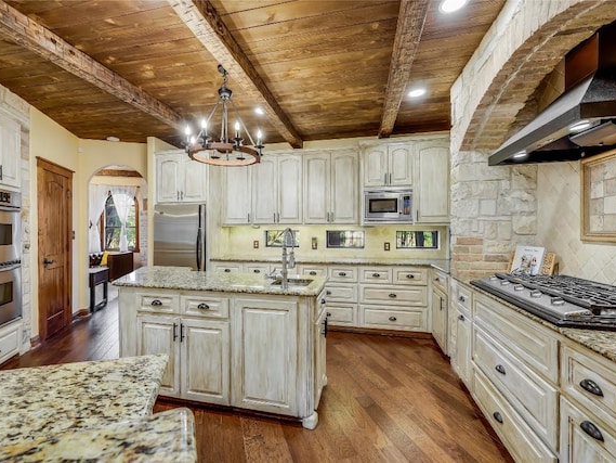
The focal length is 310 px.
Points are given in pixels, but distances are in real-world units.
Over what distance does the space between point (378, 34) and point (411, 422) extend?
2.79 meters

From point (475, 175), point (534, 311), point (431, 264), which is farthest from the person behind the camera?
point (431, 264)

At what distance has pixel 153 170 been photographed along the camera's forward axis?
15.2 ft

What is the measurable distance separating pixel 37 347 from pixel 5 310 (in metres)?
0.81

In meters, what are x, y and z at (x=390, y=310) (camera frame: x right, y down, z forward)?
(1.03, 0.99, 3.97)

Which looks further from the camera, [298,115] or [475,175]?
[298,115]

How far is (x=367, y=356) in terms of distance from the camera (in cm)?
339

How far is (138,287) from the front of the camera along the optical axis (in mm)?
2370

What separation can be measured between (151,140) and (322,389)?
417 cm

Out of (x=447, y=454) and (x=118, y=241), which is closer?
(x=447, y=454)

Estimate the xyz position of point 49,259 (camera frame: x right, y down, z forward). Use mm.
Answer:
(-3265, 354, 3892)

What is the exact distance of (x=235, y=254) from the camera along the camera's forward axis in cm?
500

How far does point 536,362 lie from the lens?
5.28ft

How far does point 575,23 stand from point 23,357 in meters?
5.27

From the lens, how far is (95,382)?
892 millimetres

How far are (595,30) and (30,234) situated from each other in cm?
510

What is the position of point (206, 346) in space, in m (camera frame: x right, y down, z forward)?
(-0.75, 0.84, 2.29)

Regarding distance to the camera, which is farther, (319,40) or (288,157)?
(288,157)

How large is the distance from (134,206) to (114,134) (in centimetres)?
406

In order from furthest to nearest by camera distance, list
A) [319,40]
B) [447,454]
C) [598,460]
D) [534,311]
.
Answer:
[319,40]
[447,454]
[534,311]
[598,460]

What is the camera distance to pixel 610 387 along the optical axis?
118 centimetres

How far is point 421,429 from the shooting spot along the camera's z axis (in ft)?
7.18

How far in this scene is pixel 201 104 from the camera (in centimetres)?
355
